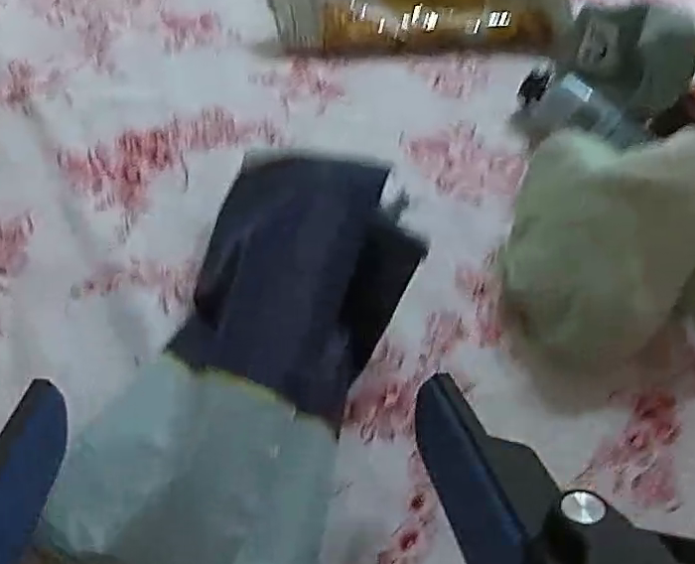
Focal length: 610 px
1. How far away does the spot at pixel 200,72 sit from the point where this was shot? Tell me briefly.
Close to 19.8 centimeters.
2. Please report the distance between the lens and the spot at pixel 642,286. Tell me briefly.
The depth is 15.7 centimeters.
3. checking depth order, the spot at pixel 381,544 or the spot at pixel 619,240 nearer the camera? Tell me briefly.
It's the spot at pixel 381,544.
